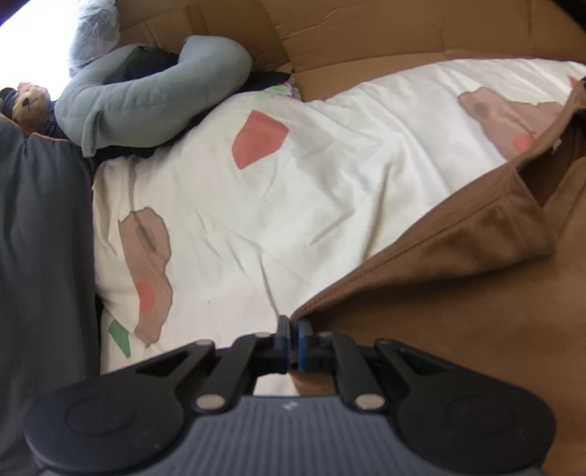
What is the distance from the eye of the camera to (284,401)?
6.1 centimetres

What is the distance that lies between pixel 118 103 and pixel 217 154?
136 millimetres

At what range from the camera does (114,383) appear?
0.055 meters

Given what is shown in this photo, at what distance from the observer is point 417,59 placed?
1.102ft

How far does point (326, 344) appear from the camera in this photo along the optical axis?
0.108 m

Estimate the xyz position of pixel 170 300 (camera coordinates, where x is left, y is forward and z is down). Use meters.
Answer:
(0.126, 0.254, 0.045)

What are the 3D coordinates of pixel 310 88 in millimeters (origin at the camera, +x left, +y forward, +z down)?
(-29, 389, -281)

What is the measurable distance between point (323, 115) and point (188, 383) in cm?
29.7

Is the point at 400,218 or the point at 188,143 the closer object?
the point at 400,218

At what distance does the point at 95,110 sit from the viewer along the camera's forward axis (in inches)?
8.13

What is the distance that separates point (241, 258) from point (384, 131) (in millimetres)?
194

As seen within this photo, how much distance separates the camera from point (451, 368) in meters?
0.067

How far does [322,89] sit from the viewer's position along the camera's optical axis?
37.7cm

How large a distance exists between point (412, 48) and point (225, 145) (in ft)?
1.297

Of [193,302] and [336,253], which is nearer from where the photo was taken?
[336,253]

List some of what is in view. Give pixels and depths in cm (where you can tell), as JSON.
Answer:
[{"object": "brown garment", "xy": [457, 278]}, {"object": "white quilt", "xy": [293, 183], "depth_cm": 24.2}]

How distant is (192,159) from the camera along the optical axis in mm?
270

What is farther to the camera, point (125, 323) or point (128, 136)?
point (125, 323)
